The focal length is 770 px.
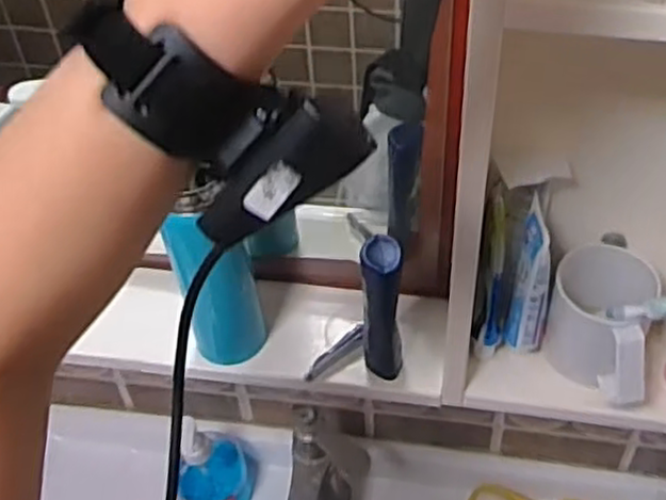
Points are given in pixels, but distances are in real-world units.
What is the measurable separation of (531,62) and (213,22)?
370mm

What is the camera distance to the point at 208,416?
3.207 ft

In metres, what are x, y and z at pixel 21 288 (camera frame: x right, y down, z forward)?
(-0.104, 0.013, 0.269)

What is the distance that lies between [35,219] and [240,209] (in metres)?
0.068

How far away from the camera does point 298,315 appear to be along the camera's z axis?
70.9 centimetres

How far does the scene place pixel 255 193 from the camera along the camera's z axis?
11.21 inches

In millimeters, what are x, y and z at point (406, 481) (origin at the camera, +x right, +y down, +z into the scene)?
(90, 279, 934)

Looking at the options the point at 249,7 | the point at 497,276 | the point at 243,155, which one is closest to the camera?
the point at 249,7

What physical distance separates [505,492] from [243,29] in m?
0.770

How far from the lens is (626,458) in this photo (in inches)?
34.46

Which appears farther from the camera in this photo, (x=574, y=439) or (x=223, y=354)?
(x=574, y=439)

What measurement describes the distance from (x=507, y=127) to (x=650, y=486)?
1.810 feet

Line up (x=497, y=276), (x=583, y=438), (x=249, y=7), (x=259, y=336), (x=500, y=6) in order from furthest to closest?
(x=583, y=438), (x=259, y=336), (x=497, y=276), (x=500, y=6), (x=249, y=7)

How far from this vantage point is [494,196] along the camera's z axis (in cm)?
56.9

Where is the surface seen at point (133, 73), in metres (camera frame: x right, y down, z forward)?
(-0.063, -0.057, 0.252)

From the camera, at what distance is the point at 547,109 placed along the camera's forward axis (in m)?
0.577

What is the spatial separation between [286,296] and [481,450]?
0.351 meters

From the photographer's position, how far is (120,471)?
0.949 metres

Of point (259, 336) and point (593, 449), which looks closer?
point (259, 336)

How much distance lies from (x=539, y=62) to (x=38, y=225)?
1.343 feet

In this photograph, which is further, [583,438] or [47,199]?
[583,438]

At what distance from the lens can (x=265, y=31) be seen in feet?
0.826

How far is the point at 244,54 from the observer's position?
254mm
